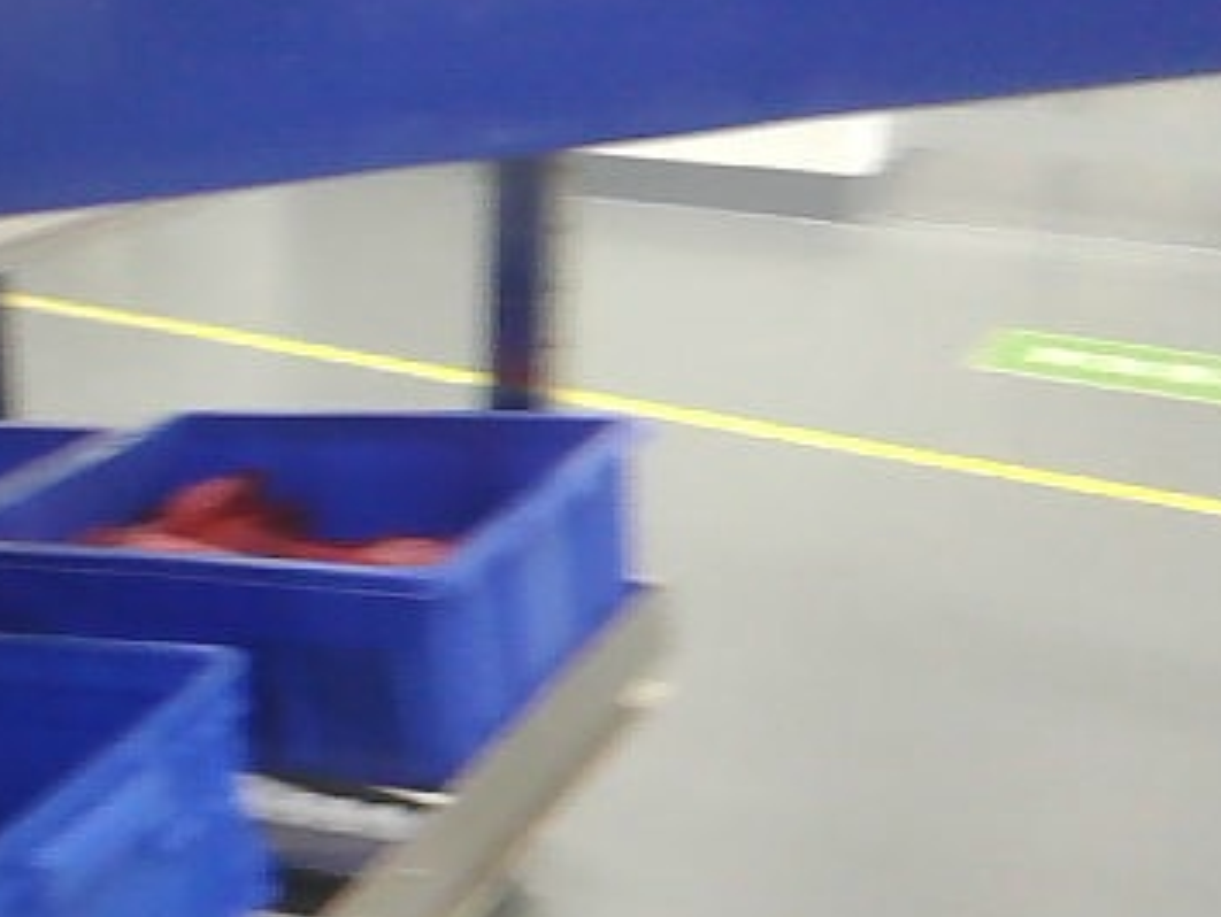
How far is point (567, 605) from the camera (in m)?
1.218
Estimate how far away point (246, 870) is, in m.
0.996
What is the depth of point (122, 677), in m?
1.071
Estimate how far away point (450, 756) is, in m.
1.159
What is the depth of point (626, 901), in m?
1.620
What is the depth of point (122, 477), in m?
1.474
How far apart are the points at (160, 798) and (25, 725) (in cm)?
25.7
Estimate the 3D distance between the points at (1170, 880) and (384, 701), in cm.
90.1
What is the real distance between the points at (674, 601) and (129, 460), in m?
0.491
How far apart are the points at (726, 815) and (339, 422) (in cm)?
60.1
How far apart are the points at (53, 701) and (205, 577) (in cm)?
15.8
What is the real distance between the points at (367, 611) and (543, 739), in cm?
15.0
